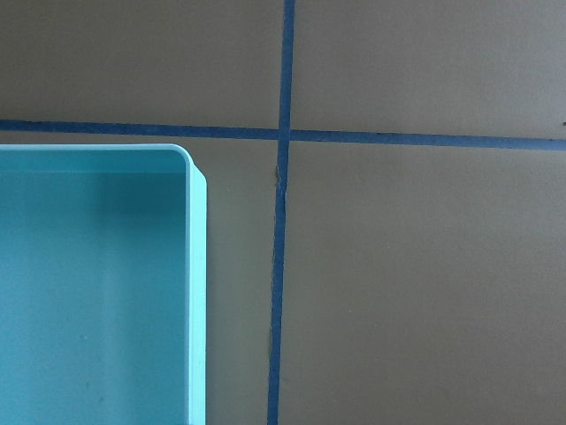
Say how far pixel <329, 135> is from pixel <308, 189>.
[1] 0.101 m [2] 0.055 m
2
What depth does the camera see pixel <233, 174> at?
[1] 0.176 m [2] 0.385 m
2
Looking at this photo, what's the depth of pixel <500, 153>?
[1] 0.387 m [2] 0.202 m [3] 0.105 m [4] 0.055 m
1
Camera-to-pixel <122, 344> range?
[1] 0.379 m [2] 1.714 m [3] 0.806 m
1
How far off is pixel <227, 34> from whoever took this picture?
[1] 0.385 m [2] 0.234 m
1
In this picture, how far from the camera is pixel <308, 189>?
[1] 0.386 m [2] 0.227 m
1
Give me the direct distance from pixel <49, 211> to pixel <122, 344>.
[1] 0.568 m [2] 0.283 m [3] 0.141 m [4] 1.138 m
3
